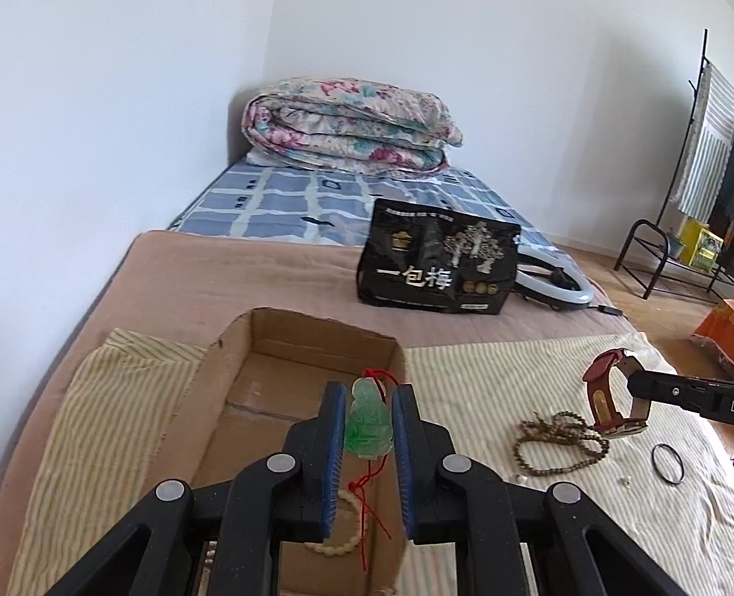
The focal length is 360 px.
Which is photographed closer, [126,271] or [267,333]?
[267,333]

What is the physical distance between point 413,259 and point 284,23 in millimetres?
1419

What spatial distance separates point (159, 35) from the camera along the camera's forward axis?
16.54 inches

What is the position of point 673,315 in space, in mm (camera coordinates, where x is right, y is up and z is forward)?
(1749, -93, 1511)

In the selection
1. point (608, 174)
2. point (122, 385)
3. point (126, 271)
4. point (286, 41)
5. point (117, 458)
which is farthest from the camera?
point (608, 174)

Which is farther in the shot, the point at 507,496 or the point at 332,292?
the point at 332,292

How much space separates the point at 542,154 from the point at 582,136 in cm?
29.3

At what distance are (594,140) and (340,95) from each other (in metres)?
1.51

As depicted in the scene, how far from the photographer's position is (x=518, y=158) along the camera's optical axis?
167.4 centimetres

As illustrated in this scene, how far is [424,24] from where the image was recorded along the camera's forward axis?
1.28 m

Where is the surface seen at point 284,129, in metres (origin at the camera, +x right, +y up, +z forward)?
(-0.267, 0.544, 1.059)

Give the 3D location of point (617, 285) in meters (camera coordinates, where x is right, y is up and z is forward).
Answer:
(1.385, 0.076, 1.658)

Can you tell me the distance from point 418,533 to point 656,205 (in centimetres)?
273.7

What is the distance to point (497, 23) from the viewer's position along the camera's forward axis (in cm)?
126.6

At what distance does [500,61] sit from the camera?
138.3 cm

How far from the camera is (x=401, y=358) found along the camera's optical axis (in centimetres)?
34.6

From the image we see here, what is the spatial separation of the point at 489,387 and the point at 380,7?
63.38 inches

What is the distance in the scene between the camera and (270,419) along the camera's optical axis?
32.0cm

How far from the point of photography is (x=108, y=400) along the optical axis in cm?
28.7

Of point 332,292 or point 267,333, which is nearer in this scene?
point 267,333

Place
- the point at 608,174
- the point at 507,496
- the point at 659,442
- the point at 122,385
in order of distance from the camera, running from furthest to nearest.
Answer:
the point at 608,174
the point at 659,442
the point at 122,385
the point at 507,496

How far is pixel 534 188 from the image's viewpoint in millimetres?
1779

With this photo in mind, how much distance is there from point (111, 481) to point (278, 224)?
0.59 meters
